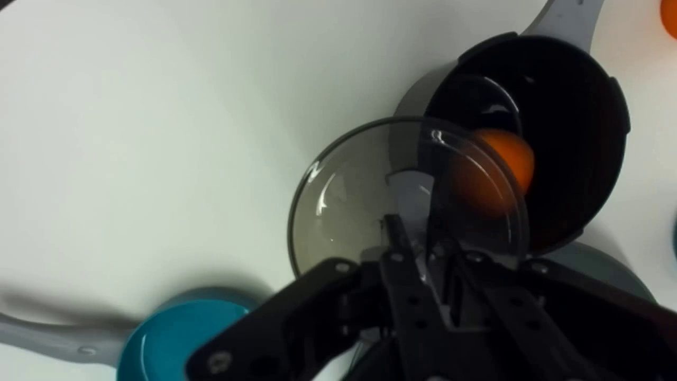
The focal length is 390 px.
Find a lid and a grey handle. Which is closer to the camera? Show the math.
Lid: pixel (452, 197), depth ≈ 17.3 cm
Grey handle: pixel (76, 344), depth ≈ 25.0 cm
Compare the depths: 17.3 < 25.0
Closer to the camera: lid
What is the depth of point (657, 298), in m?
0.31
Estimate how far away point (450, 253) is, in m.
0.13
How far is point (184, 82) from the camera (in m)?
0.25
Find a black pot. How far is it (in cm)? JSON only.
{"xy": [525, 85], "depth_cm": 24.6}
